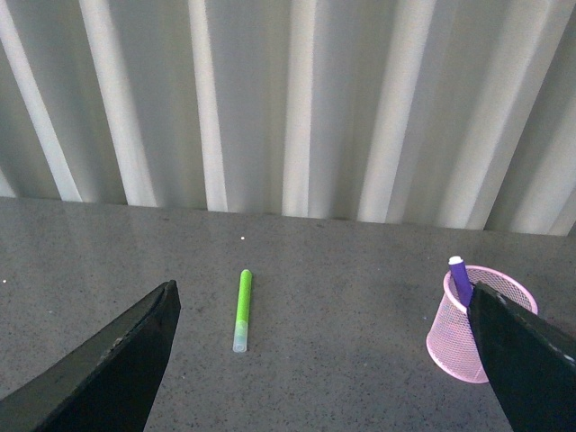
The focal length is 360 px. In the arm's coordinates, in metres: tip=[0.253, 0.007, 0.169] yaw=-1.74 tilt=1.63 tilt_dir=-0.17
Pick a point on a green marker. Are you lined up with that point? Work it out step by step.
Green marker: at (240, 332)
Going straight down, the gripper lands: below the picture
Error right in the picture ≈ -0.058 m
Error up in the picture ≈ 0.242 m
Picture right, in the arm's axes = (cos(yaw), sin(yaw)) = (cos(-1.74), sin(-1.74)) = (-0.168, -0.986)
Picture up, in the arm's axes = (-sin(yaw), cos(yaw)) = (0.986, -0.168)
Move = error right * picture right + error up * picture up = -0.058 * (-0.168, -0.986) + 0.242 * (0.986, -0.168) = (0.248, 0.017) m
Target = tip + move = (0.253, 0.007) + (0.248, 0.017) = (0.501, 0.024) m
Distance to move = sqrt(0.248^2 + 0.017^2) = 0.249 m
Lined up (within 0.02 m)? 0.249 >= 0.02, so no
